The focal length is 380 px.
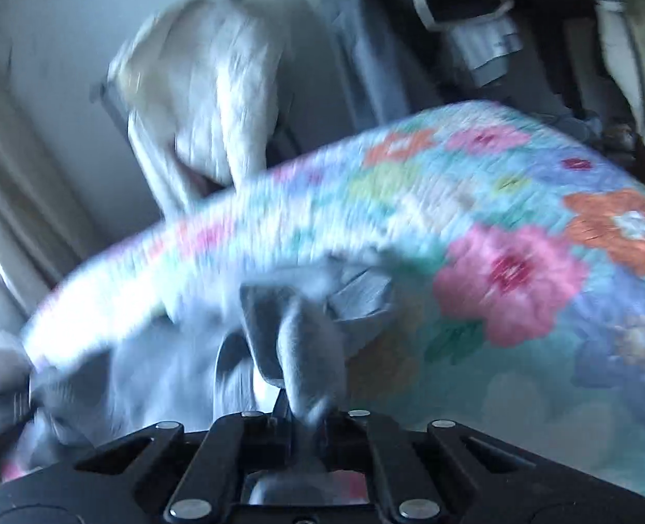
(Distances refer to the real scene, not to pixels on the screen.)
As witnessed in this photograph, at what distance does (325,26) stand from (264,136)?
43.9cm

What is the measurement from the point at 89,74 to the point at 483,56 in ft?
5.061

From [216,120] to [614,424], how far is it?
48.83 inches

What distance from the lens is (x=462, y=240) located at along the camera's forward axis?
45.0 cm

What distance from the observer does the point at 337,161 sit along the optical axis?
85.5 cm

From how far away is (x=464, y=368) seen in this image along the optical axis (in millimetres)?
309

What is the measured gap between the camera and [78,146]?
58.11 inches

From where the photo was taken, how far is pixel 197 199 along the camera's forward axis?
1288 millimetres

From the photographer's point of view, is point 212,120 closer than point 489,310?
No

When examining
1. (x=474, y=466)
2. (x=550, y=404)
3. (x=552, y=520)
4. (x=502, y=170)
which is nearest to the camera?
(x=552, y=520)

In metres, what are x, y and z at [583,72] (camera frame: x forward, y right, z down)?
(1.109, 0.988, -0.752)

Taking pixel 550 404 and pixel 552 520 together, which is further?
pixel 550 404

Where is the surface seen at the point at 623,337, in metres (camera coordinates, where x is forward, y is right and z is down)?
(0.258, 0.260, 0.054)

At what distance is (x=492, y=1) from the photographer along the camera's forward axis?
3.079ft

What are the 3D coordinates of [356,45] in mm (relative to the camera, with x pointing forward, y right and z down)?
(1038, 108, -650)

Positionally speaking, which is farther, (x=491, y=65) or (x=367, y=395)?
(x=491, y=65)

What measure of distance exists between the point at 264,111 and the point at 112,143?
81.8 centimetres

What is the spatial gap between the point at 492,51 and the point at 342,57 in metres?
0.509

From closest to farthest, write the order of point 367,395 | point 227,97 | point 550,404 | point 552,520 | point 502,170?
point 552,520, point 550,404, point 367,395, point 502,170, point 227,97

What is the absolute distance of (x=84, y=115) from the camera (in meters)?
1.413

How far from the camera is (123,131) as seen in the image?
1.254 metres

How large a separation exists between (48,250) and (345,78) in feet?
4.198

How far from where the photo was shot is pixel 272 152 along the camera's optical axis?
1.247 meters
